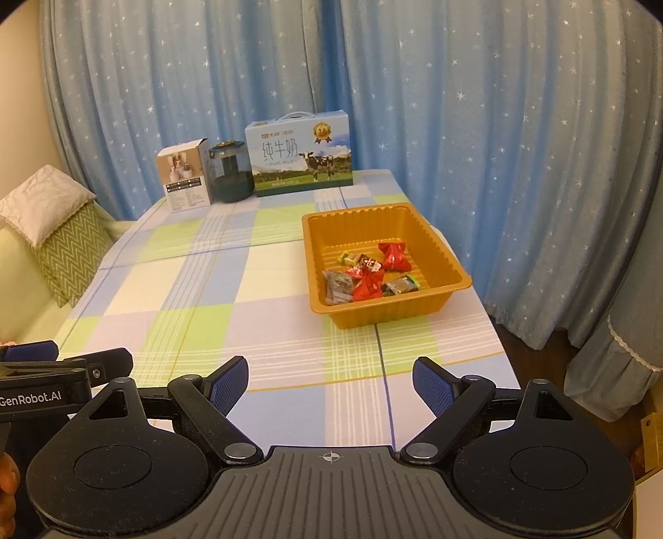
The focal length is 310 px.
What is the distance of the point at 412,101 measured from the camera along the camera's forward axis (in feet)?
2.684

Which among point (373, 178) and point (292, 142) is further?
point (373, 178)

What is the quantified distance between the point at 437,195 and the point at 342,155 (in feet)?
1.329

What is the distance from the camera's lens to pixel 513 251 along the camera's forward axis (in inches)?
43.56

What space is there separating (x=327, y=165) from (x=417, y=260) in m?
0.425

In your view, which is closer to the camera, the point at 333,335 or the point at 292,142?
the point at 333,335

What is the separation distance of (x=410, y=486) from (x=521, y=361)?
1.435 meters

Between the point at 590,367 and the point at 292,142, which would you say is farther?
the point at 590,367

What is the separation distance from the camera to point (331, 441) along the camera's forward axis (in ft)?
1.007

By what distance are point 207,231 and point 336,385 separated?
52.2 centimetres

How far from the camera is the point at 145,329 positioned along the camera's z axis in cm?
46.2

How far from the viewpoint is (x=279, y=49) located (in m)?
0.727

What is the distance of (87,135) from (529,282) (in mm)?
2207

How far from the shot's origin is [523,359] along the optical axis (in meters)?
1.178

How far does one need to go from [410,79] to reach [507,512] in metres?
1.016

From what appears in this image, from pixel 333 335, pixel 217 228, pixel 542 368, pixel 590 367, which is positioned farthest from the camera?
pixel 542 368

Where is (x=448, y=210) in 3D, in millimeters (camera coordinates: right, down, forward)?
(417, -266, 1020)

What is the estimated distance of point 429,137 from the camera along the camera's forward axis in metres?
0.882

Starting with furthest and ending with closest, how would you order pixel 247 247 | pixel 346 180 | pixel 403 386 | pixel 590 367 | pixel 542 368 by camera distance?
1. pixel 542 368
2. pixel 590 367
3. pixel 346 180
4. pixel 247 247
5. pixel 403 386

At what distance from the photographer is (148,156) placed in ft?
3.860

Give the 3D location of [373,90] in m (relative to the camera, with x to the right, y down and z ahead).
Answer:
(0.135, -0.607, 0.821)

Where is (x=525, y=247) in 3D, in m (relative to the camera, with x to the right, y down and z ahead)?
(0.778, -0.155, 1.059)

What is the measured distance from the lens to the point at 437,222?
3.492 feet
